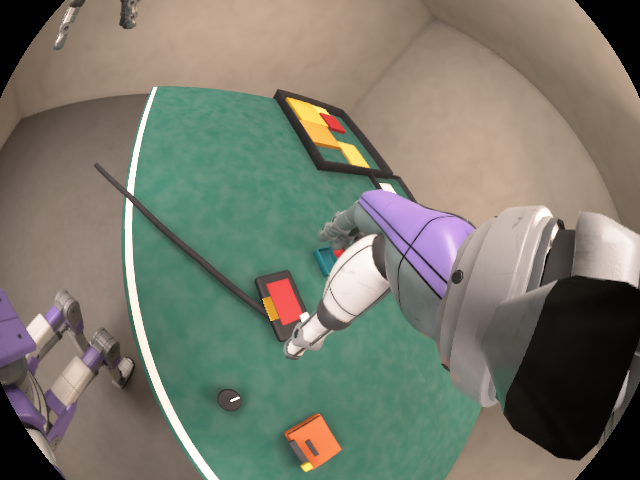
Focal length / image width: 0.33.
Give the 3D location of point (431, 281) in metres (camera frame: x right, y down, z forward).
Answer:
(0.033, 0.012, 0.056)

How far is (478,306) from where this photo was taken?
36 millimetres

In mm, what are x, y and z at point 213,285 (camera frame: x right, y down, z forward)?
(-220, 94, 392)

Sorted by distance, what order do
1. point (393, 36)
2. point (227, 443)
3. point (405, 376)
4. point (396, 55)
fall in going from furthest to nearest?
point (396, 55) > point (393, 36) > point (405, 376) > point (227, 443)

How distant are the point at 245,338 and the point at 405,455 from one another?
61.0 centimetres

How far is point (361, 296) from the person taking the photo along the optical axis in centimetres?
9.2

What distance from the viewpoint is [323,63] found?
2.137m

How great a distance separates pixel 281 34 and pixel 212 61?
0.837m

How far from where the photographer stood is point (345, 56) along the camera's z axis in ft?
6.926

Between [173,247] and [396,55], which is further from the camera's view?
[396,55]

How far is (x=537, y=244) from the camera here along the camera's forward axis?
0.097 ft

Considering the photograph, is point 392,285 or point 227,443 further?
point 227,443

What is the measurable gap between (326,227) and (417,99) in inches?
125.22

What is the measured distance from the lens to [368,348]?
0.508 metres

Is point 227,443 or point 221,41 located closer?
point 227,443

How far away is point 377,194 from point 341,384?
476mm

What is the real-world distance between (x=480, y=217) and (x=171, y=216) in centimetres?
278.5

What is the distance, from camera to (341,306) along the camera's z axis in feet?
0.323

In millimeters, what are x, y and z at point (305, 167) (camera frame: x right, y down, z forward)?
(-54, -272, 758)

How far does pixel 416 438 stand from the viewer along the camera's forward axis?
405mm

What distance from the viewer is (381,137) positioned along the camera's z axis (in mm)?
2885

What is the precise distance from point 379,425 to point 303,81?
3.319 metres

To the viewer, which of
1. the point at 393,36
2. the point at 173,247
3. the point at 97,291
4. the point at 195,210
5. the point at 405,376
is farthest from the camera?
the point at 393,36
